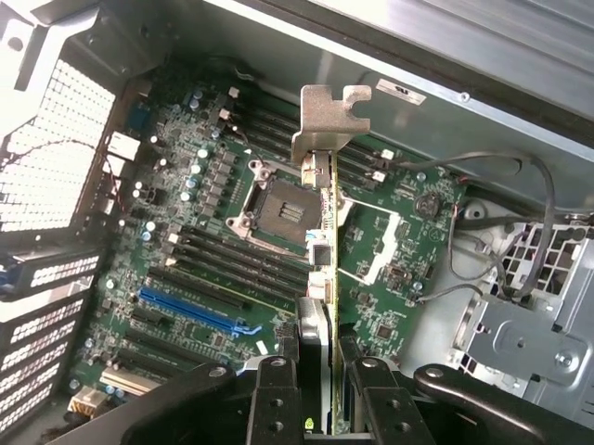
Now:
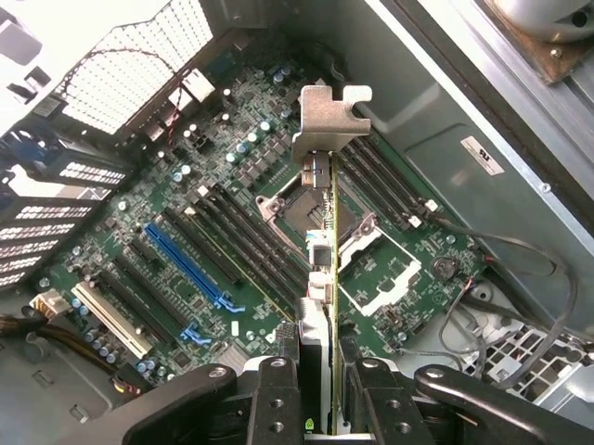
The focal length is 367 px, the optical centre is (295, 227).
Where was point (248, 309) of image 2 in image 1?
[265, 325]
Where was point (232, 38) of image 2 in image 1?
[134, 88]
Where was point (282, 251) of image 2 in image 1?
[272, 259]
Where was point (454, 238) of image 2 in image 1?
[424, 174]
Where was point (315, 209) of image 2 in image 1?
[283, 207]
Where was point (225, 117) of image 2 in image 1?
[162, 162]
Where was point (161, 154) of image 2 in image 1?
[121, 222]
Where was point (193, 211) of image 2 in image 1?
[174, 261]
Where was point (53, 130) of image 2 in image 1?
[5, 250]
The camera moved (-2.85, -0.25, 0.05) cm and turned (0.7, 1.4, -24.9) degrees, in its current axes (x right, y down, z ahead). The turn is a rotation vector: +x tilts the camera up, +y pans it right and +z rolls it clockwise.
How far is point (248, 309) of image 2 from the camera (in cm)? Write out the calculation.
In image 1: (265, 325)
Lens distortion: small
With the camera's turn undone = (265, 325) rotated by (-0.7, -1.4, 24.9) degrees = (216, 306)
Parallax in x = 216 - 248 = -32 px
Pixels from centre = 216 - 295 = -79 px
Depth = (focal length * move right - pixels from centre * move ahead) / parallax = (367 * (-2.85) - (-79) * 0.05) / (-32) = (-1045.95 - (-3.95)) / (-32) = -1042 / (-32) = 32.6 cm
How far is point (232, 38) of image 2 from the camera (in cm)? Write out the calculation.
In image 1: (134, 88)
Lens distortion: small
With the camera's turn undone = (134, 88) rotated by (-0.7, -1.4, 24.9) degrees = (198, 35)
Parallax in x = 198 - 232 = -34 px
Pixels from centre = 198 - 295 = -97 px
Depth = (focal length * move right - pixels from centre * move ahead) / parallax = (367 * (-2.85) - (-97) * 0.05) / (-34) = (-1045.95 - (-4.85)) / (-34) = -1041.1 / (-34) = 30.6 cm
